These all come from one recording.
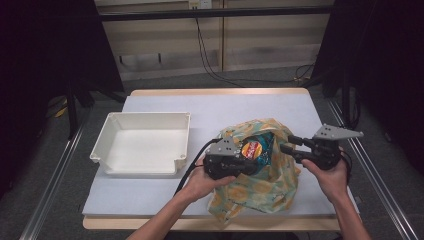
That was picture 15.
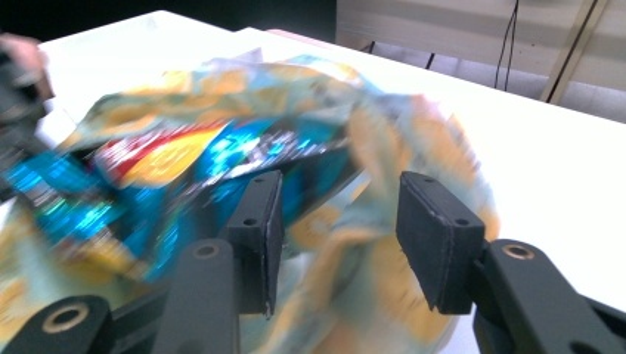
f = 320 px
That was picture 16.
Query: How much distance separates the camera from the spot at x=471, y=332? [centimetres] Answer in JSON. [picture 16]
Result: {"answer_cm": 20.5}
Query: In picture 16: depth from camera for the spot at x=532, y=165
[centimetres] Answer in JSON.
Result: {"answer_cm": 30.5}
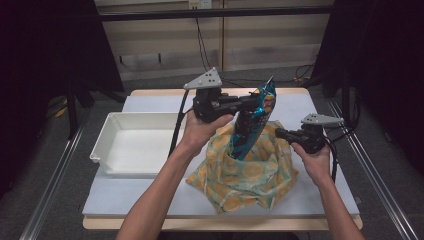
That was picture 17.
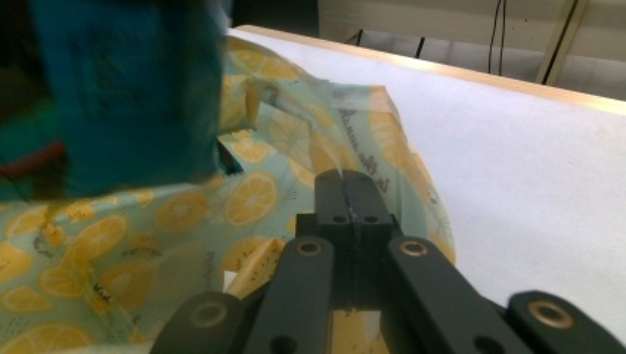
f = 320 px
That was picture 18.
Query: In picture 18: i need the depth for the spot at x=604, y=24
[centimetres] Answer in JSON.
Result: {"answer_cm": 106.2}
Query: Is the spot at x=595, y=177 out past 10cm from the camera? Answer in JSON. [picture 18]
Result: {"answer": true}
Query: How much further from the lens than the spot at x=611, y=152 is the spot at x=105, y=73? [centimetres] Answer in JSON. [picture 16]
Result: {"answer_cm": 22.2}
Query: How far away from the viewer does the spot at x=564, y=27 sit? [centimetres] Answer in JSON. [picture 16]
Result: {"answer_cm": 113.9}
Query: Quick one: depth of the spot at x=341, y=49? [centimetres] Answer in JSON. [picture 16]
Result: {"answer_cm": 54.8}
